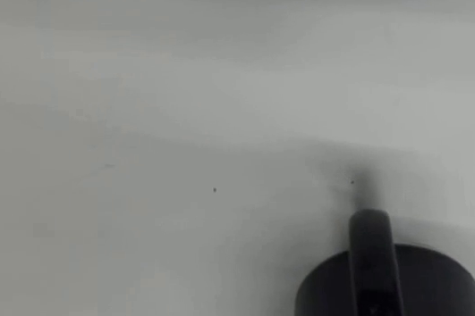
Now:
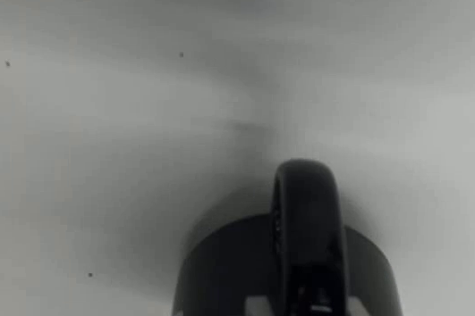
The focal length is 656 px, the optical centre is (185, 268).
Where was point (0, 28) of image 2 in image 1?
[208, 161]
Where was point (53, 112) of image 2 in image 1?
[242, 217]
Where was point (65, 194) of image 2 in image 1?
[245, 276]
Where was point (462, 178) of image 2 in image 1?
out of view
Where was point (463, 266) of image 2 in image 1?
out of view
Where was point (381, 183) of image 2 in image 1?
out of view
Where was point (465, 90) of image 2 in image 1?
out of view
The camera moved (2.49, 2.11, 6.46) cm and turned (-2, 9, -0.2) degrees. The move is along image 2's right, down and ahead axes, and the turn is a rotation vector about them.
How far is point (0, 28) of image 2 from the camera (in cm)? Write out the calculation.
In image 1: (208, 161)
Lens distortion: small
Corrected for the turn = (208, 161) rotated by (2, -9, 0.2) degrees = (105, 136)
Parallax in y = 136 - 28 = 108 px
Pixels from centre = 136 - 268 = -132 px
Depth = (focal length * move down - pixels from centre * move ahead) / parallax = (656 * 2.11 - (-132) * 6.46) / 108 = (1384.16 - (-852.72)) / 108 = 2236.88 / 108 = 20.7 cm
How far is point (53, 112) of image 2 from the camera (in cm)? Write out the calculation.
In image 1: (242, 217)
Lens distortion: small
Corrected for the turn = (242, 217) rotated by (2, -9, 0.2) degrees = (139, 194)
Parallax in x = 139 - 53 = 86 px
Pixels from centre = 139 - 185 = -46 px
Depth = (focal length * move right - pixels from centre * move ahead) / parallax = (656 * 2.49 - (-46) * 6.46) / 86 = (1633.44 - (-297.16)) / 86 = 1930.6 / 86 = 22.4 cm
